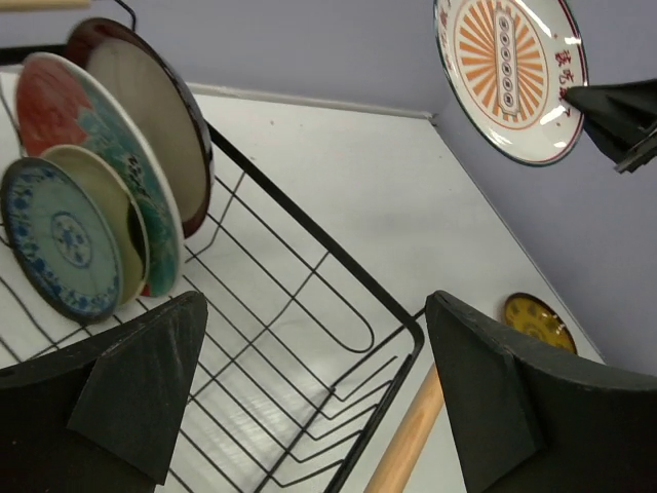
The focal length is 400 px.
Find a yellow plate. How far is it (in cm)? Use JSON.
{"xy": [526, 313], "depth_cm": 68.2}
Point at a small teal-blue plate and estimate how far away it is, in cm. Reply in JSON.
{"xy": [63, 243], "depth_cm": 35.3}
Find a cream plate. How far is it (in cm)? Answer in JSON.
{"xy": [511, 53], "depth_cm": 34.2}
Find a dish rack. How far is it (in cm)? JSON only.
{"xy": [311, 349], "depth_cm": 46.5}
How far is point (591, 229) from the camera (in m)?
0.757
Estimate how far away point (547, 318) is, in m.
0.692
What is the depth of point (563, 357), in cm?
8.2
